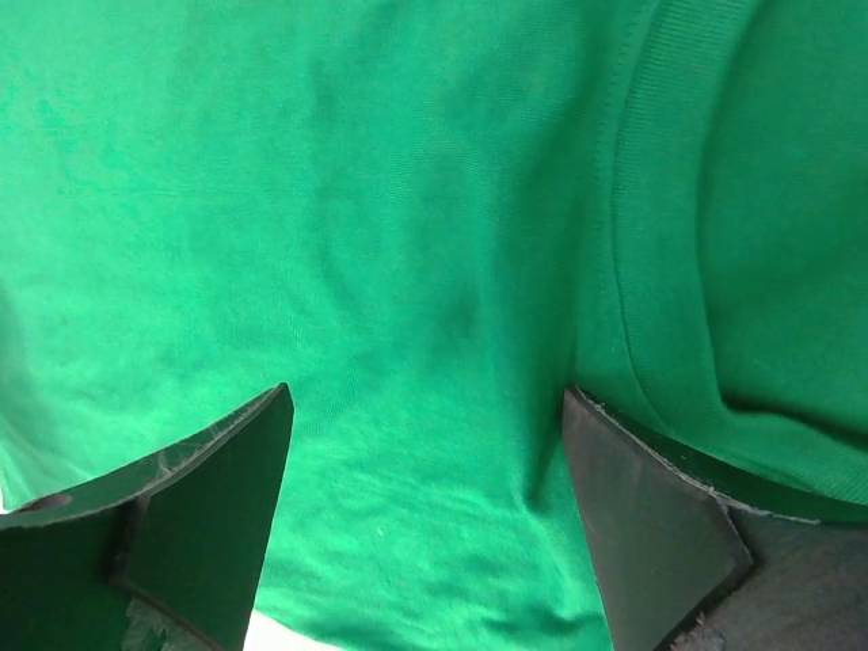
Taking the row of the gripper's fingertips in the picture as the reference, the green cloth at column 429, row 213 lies above it.
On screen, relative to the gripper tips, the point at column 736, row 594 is lower.
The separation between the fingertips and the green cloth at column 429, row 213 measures 5.3 centimetres.
